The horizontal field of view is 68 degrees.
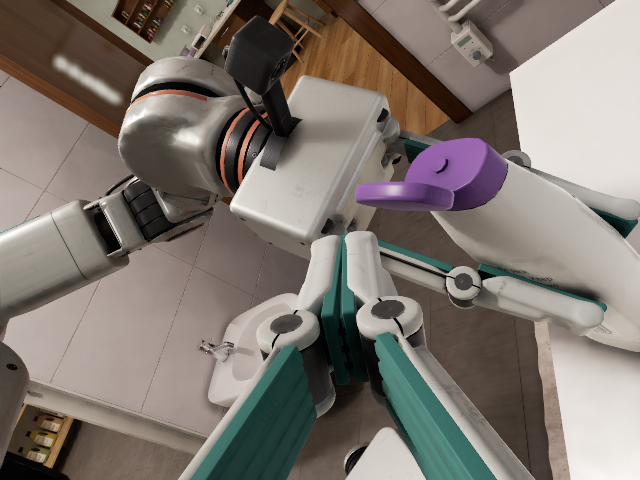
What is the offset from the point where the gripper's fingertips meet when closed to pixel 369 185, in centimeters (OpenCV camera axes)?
(1.0, -3.7, 2.4)

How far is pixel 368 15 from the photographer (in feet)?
5.634

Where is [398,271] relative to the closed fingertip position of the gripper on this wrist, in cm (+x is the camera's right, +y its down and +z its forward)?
(3.2, 0.2, 8.5)

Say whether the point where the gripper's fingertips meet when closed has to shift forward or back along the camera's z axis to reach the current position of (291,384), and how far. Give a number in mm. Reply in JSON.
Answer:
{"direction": "back", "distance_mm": 58}

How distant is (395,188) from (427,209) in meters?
0.022

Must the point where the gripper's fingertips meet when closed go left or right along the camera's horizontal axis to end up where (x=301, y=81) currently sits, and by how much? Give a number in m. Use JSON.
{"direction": "left", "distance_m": 0.021}

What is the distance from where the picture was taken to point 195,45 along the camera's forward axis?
4976 millimetres

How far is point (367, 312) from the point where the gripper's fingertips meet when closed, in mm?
49

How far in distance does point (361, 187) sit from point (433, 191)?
0.114ft

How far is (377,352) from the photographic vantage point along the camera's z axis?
0.114 metres

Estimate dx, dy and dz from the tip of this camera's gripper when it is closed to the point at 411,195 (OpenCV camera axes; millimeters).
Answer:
(24, -31, 6)

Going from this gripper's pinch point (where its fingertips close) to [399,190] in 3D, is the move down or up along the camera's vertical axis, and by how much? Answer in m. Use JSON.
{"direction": "up", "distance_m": 0.033}

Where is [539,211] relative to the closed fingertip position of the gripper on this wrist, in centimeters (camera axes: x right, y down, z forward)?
(8.1, -2.6, 2.7)

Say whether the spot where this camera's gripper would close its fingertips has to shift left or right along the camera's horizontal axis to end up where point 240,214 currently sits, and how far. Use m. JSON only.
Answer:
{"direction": "left", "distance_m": 0.055}

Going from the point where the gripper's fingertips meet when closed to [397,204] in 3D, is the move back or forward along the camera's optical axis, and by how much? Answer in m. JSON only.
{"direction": "forward", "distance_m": 0.022}

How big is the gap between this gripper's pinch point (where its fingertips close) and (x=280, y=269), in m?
2.089

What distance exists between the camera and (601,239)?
0.212m

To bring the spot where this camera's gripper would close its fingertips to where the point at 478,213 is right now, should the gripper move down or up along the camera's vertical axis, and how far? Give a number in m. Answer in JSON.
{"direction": "up", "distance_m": 0.026}

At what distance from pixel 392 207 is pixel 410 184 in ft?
0.102

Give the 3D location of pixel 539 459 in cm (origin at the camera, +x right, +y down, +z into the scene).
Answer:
(51.5, 51.5, 112.0)
